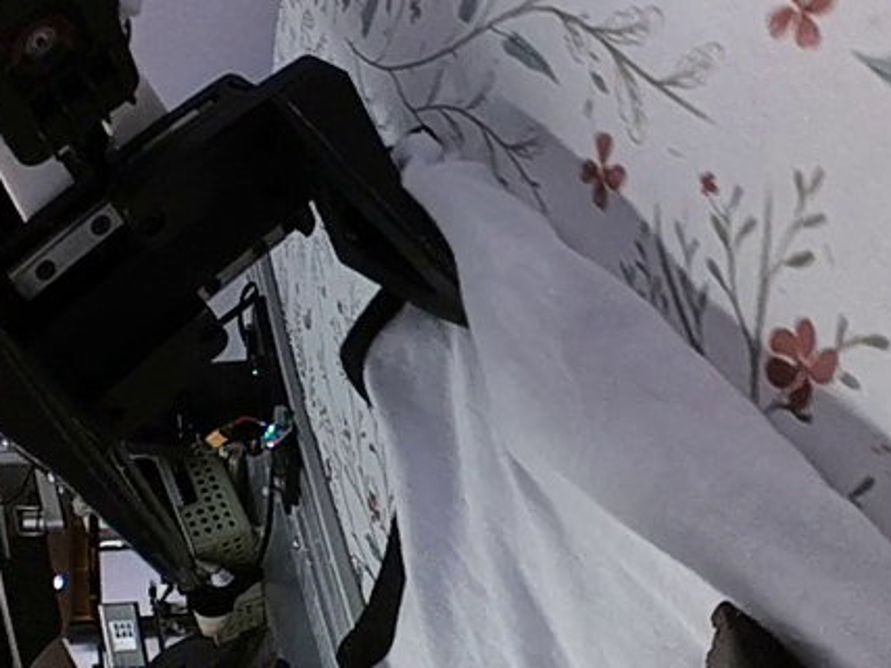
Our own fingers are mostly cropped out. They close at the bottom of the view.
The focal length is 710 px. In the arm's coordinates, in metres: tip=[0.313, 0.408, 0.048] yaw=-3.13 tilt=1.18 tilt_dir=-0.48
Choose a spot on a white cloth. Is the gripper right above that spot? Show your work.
White cloth: pixel (591, 487)
Going straight down, the gripper lands at: (690, 607)
Error right in the image ≈ -0.015 m
Error up in the image ≈ 0.019 m
Image right, in the arm's axes = (cos(yaw), sin(yaw)) = (cos(-3.13), sin(-3.13)) = (-1.000, -0.012)
Image up, in the arm's axes = (-sin(yaw), cos(yaw)) = (0.012, -1.000)
Move = error right * image right + error up * image up = -0.015 * (-1.000, -0.012) + 0.019 * (0.012, -1.000) = (0.015, -0.019) m
New position = tip + move = (0.313, 0.408) + (0.015, -0.019) = (0.328, 0.389) m
Length of the move = sqrt(0.015^2 + (-0.019)^2) = 0.024 m
Lined up (within 0.02 m)? 0.024 >= 0.02, so no
